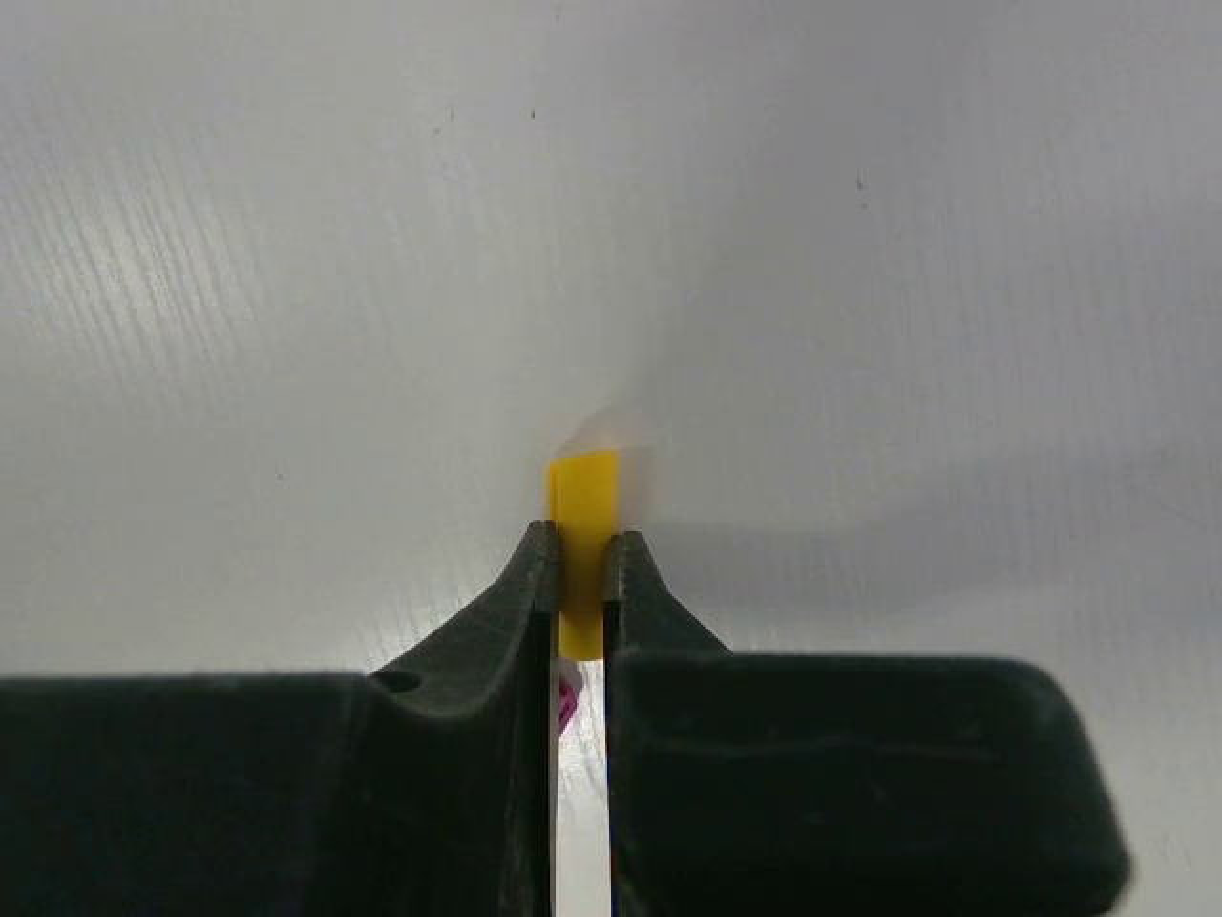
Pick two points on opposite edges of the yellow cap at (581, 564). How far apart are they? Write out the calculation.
True size ≈ 4.0 cm
Edges: (581, 455), (581, 660)
Size in pixels = 660 - 455 = 205 px
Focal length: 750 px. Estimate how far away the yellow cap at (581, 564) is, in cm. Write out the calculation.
Distance from the camera = focal length * true size / size in pixels = 750 * 4.0 / 205 = 14.6 cm
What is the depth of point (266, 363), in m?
0.149
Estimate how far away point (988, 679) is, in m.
0.034
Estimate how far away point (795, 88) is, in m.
0.132
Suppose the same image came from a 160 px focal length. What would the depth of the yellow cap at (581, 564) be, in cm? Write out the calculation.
Distance from the camera = focal length * true size / size in pixels = 160 * 4.0 / 205 = 3.1 cm
